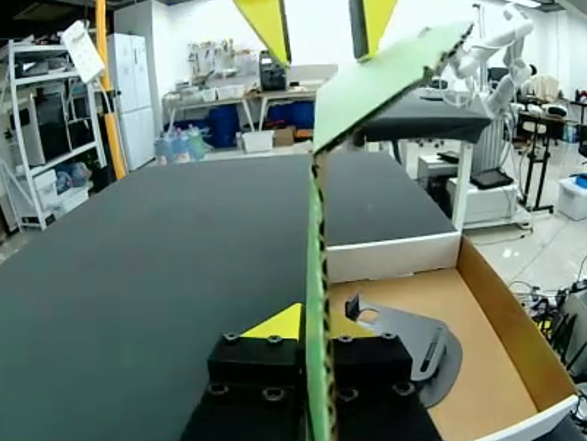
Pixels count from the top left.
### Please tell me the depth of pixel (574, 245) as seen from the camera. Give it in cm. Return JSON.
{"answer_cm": 137.3}

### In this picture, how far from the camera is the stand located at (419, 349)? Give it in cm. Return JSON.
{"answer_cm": 17.7}

